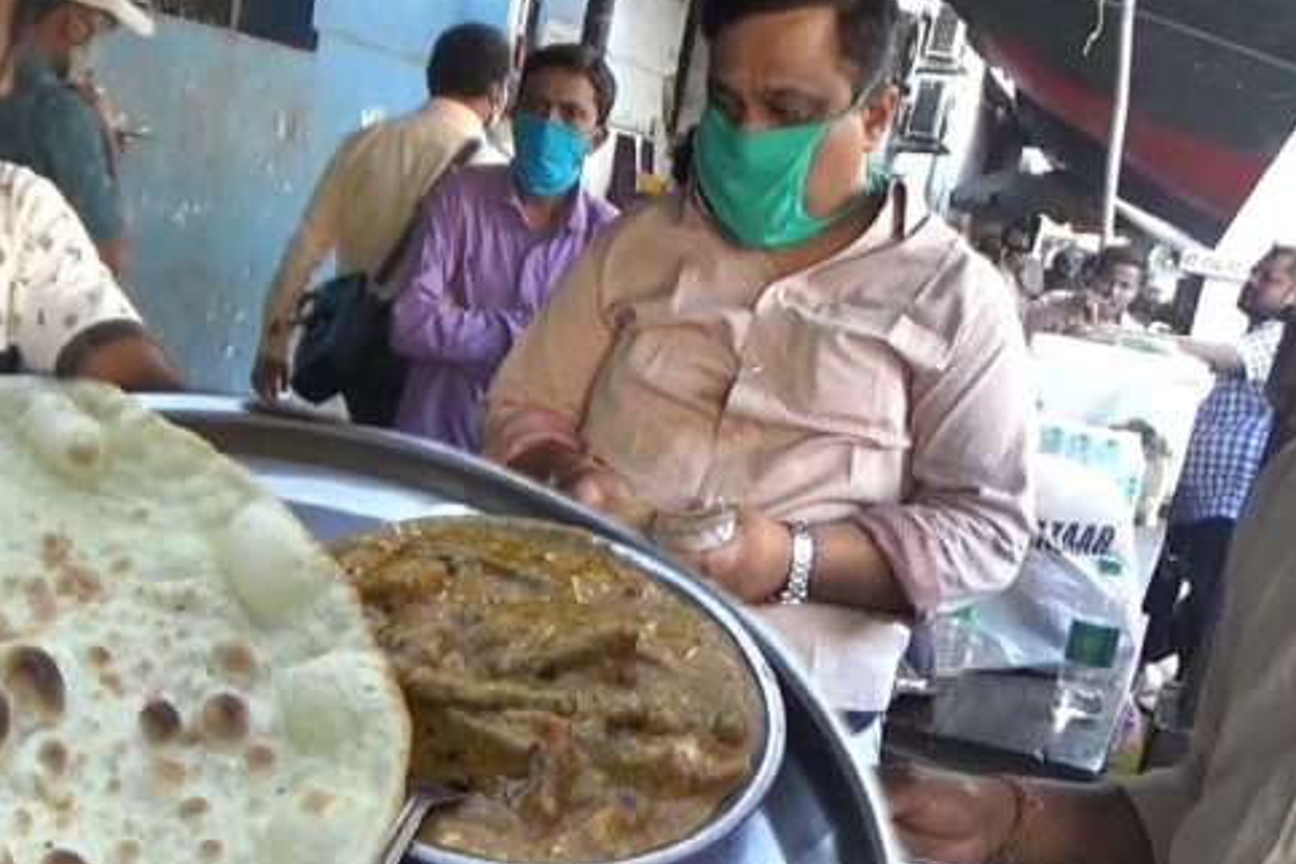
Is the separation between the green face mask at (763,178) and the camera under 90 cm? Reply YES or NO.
NO
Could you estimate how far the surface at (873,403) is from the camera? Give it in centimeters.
About 183.1 cm
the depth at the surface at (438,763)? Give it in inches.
About 48.5 in
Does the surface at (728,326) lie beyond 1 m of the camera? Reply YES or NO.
YES
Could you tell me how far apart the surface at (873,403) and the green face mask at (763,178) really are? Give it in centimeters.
About 22.3 cm
